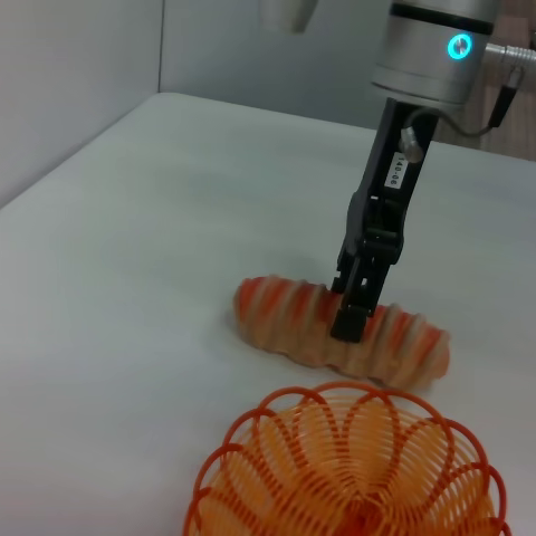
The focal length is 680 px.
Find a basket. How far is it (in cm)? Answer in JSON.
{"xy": [351, 462], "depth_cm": 35.5}
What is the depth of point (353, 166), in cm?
70.3
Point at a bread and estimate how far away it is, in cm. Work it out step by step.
Location: (289, 318)
Endpoints: (233, 302), (448, 363)
Size in pixels = sqrt((448 - 233)^2 + (363 - 302)^2) = 223 px
Actual size ≈ 13.9 cm
Distance from the camera = focal length * actual size / size in pixels = 680 * 13.9 / 223 = 42.4 cm
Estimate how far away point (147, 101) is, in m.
0.835
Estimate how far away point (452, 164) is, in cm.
71.9
